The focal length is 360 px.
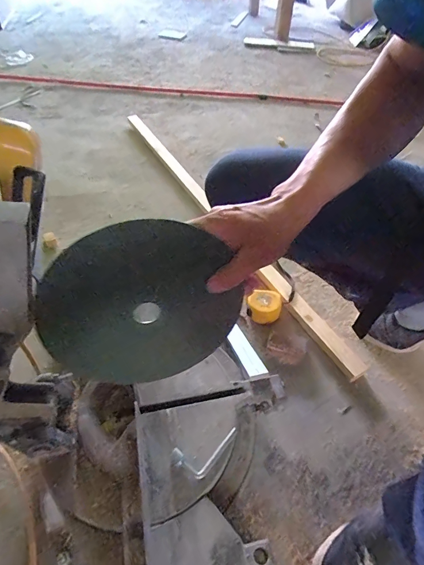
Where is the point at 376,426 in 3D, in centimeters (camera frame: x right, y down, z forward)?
(27.4, 23.9, 61.1)

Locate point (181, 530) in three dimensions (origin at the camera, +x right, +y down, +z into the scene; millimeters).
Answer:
(-34, 277, 422)

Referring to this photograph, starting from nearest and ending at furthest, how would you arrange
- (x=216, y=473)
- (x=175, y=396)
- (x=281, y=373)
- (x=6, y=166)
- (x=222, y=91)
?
(x=6, y=166)
(x=216, y=473)
(x=175, y=396)
(x=281, y=373)
(x=222, y=91)

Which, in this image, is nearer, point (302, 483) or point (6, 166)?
point (6, 166)

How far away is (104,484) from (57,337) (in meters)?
0.226

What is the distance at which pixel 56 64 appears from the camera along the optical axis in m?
1.770

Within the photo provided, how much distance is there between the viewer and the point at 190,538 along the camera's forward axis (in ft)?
1.371

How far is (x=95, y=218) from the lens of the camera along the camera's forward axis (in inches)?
38.28

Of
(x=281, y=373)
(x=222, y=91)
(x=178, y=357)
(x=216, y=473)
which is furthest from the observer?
(x=222, y=91)

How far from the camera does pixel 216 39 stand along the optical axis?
2104 millimetres

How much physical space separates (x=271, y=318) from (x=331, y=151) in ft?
1.330

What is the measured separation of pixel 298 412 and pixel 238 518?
183 mm

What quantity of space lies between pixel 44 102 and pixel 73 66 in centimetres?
40.2

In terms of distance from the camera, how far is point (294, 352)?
2.264ft

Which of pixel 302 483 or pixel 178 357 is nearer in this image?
pixel 178 357

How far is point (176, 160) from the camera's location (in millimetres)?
1172

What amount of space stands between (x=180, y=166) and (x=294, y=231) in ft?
2.874

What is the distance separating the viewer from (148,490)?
0.445 metres

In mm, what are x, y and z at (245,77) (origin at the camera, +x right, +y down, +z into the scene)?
(162, -975, 1667)

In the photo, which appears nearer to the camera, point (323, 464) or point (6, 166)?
point (6, 166)

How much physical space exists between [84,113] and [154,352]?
1.304 m

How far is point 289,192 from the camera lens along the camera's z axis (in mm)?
367

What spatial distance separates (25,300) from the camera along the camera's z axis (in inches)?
11.06
